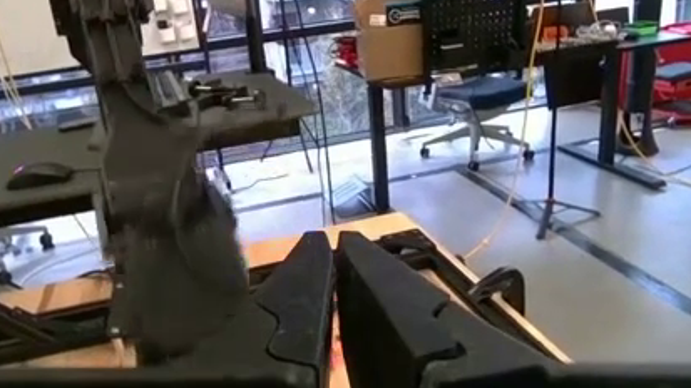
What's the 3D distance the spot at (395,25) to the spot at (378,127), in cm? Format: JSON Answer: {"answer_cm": 58.2}
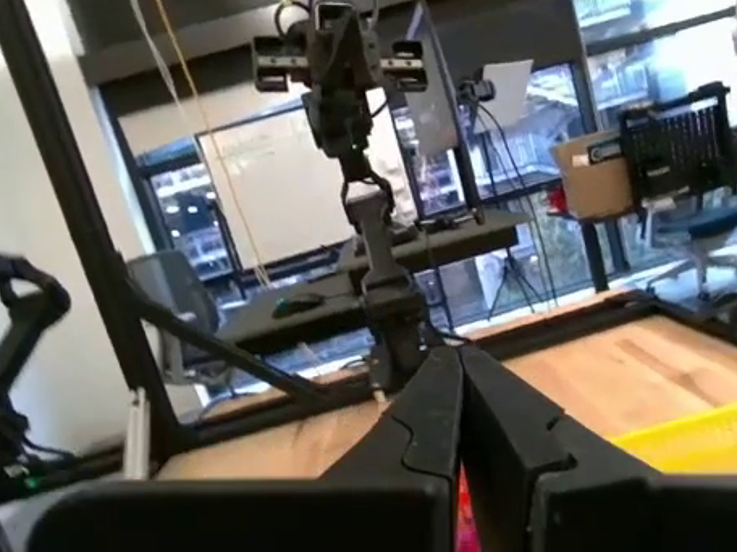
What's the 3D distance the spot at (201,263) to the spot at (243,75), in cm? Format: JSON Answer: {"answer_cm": 128.9}
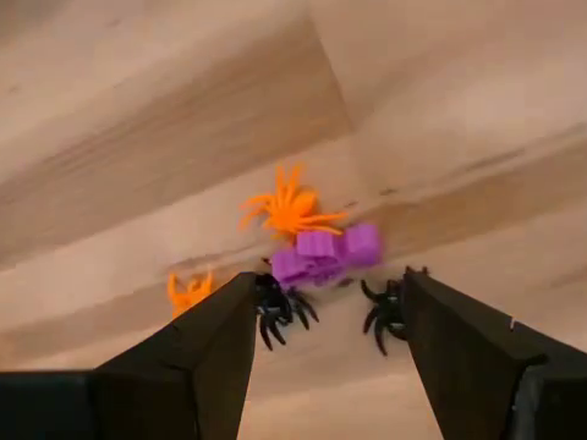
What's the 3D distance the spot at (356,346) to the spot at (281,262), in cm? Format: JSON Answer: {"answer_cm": 4.3}
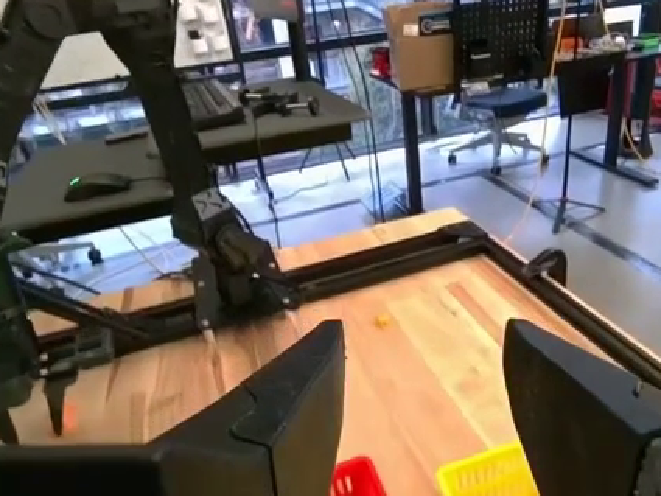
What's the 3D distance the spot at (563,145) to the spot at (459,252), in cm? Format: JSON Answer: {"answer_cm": 305.0}
